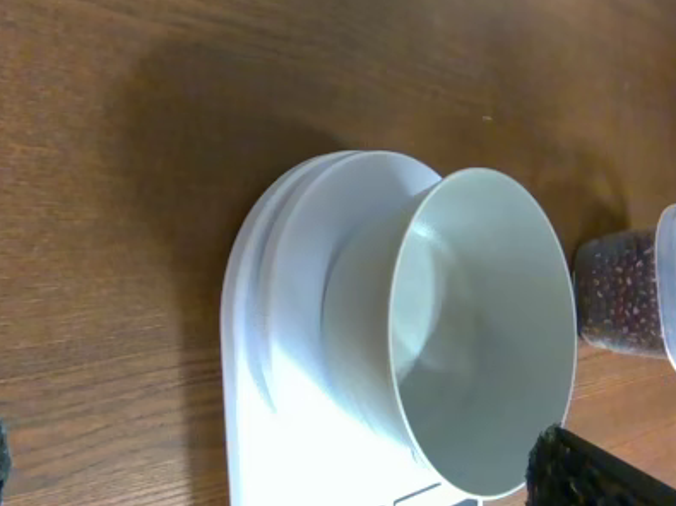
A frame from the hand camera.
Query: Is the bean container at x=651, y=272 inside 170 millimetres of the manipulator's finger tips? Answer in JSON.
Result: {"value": false}
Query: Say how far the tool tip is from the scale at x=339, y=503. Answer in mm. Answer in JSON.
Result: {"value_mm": 159}
